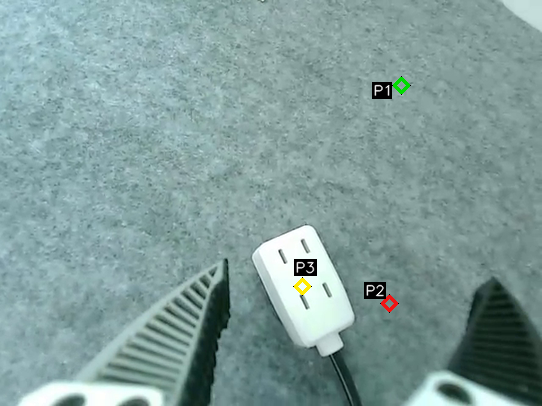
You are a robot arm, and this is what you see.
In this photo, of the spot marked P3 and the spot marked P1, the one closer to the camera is the spot marked P3.
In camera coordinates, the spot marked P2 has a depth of 16.3 cm.
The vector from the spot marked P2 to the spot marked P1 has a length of 11.1 cm.
